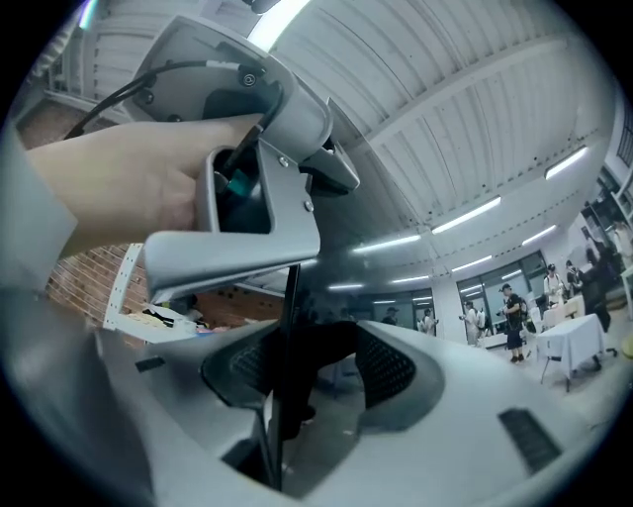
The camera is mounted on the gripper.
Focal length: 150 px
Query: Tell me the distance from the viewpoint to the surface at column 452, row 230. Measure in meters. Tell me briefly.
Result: I'd estimate 2.53 m.
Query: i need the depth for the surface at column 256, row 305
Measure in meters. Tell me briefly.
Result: Roughly 1.19 m from the viewpoint.
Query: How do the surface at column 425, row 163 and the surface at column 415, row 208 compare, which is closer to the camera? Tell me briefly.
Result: The closer one is the surface at column 425, row 163.
